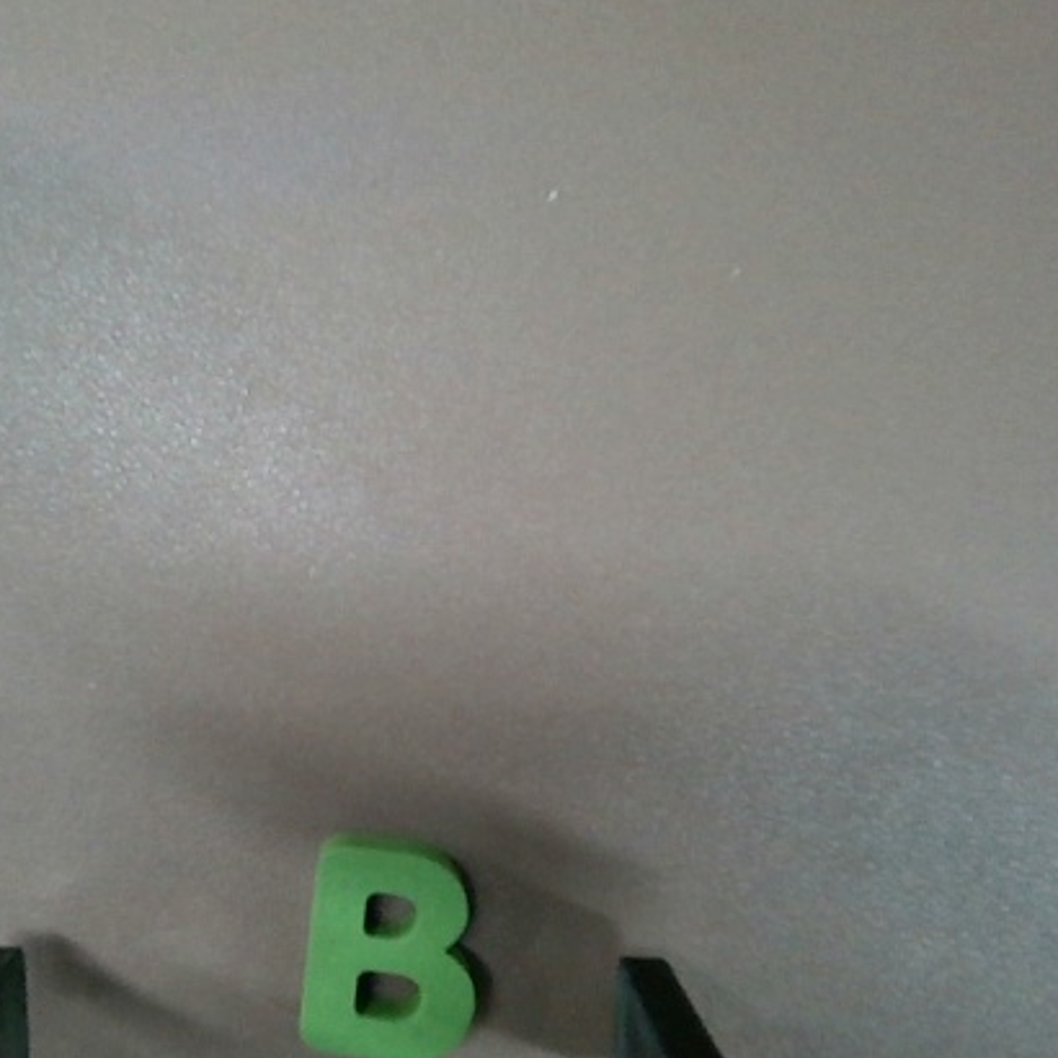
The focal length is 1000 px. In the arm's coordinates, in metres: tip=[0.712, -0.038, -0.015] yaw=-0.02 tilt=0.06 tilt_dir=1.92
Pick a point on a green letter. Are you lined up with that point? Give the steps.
Green letter: pixel (414, 1028)
Spot straight below the gripper: (322, 1003)
Error right in the picture ≈ 0.015 m
Error up in the picture ≈ 0.004 m
Picture right, in the arm's axes = (cos(yaw), sin(yaw)) = (cos(-0.02), sin(-0.02)) = (1.000, -0.020)
Picture up, in the arm's axes = (-sin(yaw), cos(yaw)) = (0.020, 1.000)
Move = error right * picture right + error up * picture up = 0.015 * (1.000, -0.020) + 0.004 * (0.020, 1.000) = (0.015, 0.004) m
Target = tip + move = (0.712, -0.038) + (0.015, 0.004) = (0.727, -0.034) m
Distance to move = sqrt(0.015^2 + 0.004^2) = 0.016 m
Lined up (within 0.02 m)? 0.016 < 0.02, so yes
